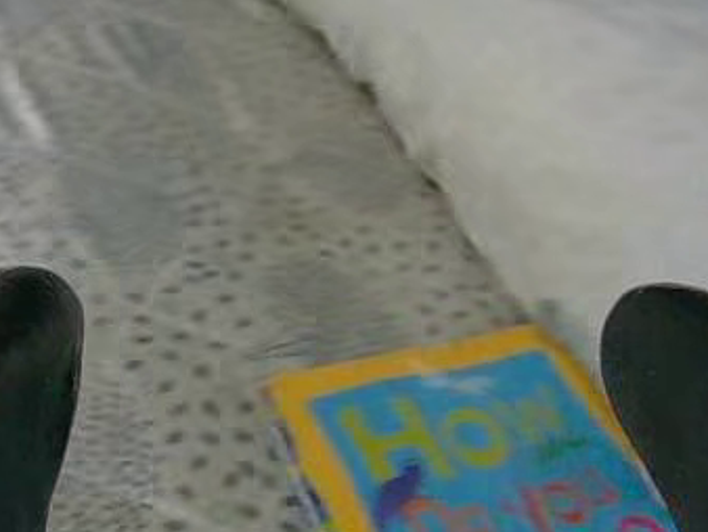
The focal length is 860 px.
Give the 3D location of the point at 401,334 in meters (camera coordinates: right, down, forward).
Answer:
(0.017, 0.025, 0.315)

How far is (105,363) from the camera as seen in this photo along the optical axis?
0.280m

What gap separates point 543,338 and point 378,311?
6.2cm

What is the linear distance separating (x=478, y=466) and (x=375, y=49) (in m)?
0.191

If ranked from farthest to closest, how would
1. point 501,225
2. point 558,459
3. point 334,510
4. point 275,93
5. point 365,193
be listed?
point 275,93 > point 365,193 > point 501,225 > point 558,459 > point 334,510

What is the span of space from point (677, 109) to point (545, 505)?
0.440ft

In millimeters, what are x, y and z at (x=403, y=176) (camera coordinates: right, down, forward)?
(22, -40, 388)

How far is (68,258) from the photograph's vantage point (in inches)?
12.32

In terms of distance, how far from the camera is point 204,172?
365mm

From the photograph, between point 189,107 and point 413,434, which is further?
point 189,107

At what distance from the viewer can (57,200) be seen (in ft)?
1.103

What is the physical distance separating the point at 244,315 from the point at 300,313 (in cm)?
2.1

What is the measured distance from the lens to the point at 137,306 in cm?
30.1

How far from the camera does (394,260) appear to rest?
0.344 metres

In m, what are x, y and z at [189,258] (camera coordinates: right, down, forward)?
(-0.063, -0.003, 0.323)

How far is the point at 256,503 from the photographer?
0.252 meters

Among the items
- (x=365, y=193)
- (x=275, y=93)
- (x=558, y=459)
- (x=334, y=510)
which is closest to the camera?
(x=334, y=510)

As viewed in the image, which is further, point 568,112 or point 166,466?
point 568,112

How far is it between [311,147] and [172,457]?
0.179 meters

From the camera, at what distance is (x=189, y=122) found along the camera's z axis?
0.391 meters

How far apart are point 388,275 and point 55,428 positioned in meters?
0.250

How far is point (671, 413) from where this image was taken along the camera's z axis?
3.60 inches

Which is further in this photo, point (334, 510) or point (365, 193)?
point (365, 193)
